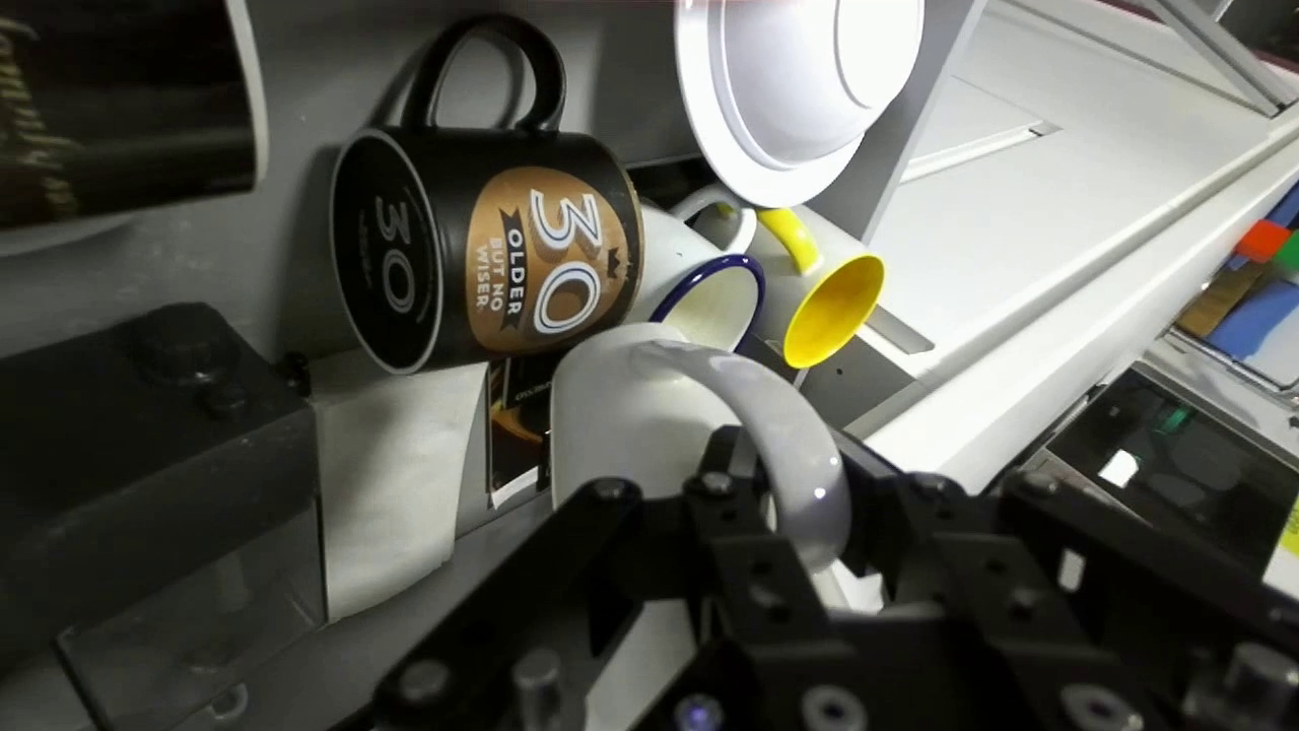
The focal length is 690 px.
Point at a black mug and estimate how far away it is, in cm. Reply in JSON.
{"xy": [484, 216], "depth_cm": 22.4}
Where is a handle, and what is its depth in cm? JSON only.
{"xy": [539, 123], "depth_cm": 27.3}
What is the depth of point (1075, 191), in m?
0.748
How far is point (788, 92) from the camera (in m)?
0.299
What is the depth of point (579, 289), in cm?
25.8
